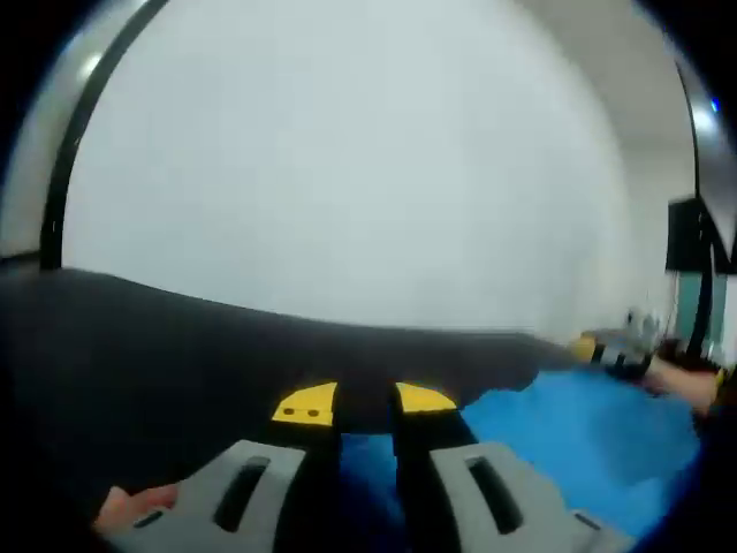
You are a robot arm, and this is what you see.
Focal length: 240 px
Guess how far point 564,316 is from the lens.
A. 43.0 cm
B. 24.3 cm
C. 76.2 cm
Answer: C.
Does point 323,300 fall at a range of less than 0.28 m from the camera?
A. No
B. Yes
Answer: A.
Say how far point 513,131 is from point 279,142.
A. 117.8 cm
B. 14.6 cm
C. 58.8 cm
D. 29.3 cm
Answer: C.
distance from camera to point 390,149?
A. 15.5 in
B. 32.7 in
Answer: A.
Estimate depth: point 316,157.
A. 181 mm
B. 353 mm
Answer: B.
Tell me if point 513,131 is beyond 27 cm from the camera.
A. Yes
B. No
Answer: A.
